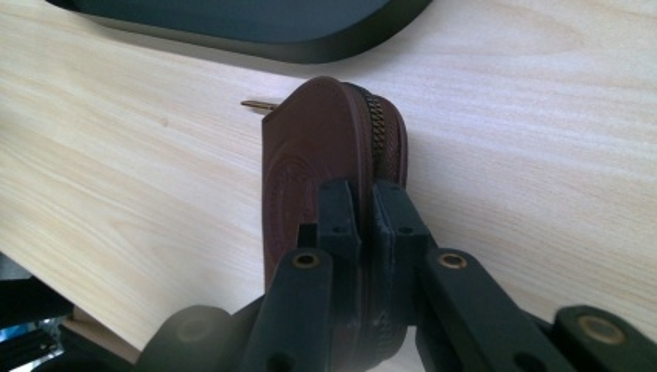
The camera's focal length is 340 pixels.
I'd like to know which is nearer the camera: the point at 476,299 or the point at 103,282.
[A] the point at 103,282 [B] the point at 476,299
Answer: B
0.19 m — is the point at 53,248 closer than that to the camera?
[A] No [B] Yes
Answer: A
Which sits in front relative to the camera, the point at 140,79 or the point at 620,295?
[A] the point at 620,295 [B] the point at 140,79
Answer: A
